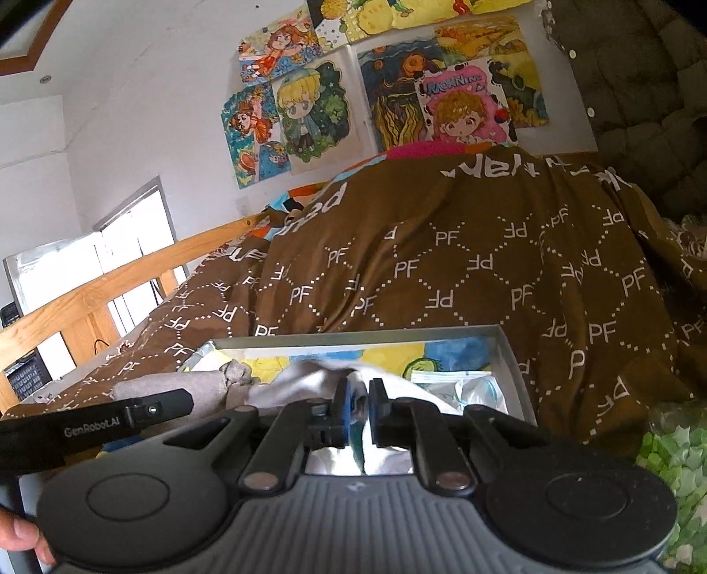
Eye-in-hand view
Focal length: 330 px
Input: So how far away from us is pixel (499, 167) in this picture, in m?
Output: 0.466 meters.
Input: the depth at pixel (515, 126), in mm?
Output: 736 millimeters.
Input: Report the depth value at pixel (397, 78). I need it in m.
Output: 0.790 meters.
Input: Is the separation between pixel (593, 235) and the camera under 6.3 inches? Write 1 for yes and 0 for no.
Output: 0
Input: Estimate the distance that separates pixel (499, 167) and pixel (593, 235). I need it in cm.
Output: 21.1 centimeters.
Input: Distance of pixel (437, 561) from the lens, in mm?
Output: 36 millimeters.
